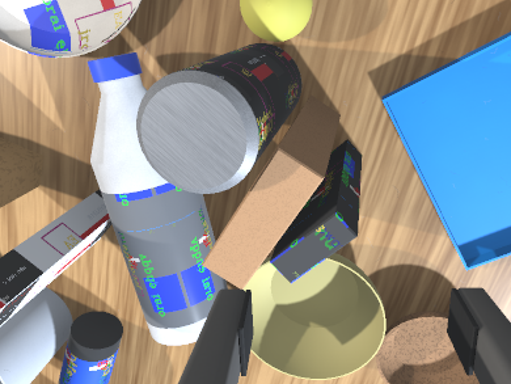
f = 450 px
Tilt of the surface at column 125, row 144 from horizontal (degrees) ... 29 degrees
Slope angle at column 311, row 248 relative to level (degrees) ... 0 degrees
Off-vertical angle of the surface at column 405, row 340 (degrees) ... 90 degrees
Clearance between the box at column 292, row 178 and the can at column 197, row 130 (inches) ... 0.2 in
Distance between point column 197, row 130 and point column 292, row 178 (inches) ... 1.8 in
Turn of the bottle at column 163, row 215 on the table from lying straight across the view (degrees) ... 78 degrees
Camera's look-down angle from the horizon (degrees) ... 63 degrees
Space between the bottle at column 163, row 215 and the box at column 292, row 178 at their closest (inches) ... 1.3 in
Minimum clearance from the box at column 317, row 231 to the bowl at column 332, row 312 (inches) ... 1.2 in
